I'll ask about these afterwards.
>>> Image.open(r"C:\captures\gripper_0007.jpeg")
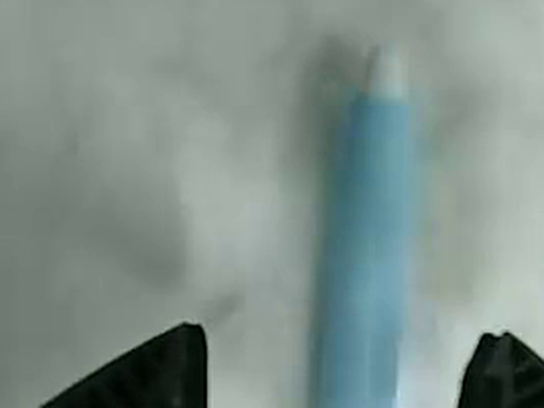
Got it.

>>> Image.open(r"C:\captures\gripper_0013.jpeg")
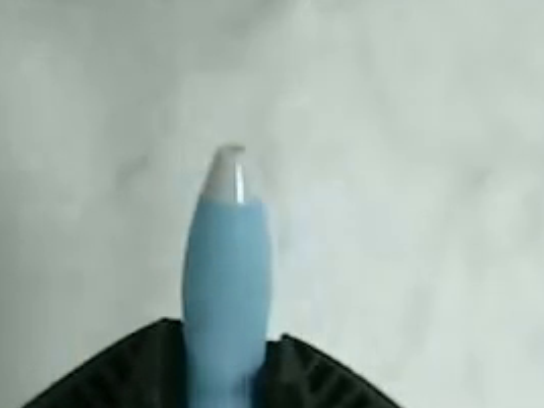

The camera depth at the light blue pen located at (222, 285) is 12.6 cm.
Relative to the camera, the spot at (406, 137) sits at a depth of 17.7 cm.
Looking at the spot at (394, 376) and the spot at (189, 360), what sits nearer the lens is the spot at (189, 360).
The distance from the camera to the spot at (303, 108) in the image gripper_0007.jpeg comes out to 15.2 cm.
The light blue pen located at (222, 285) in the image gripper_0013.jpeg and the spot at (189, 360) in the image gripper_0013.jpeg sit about 1.4 cm from each other.
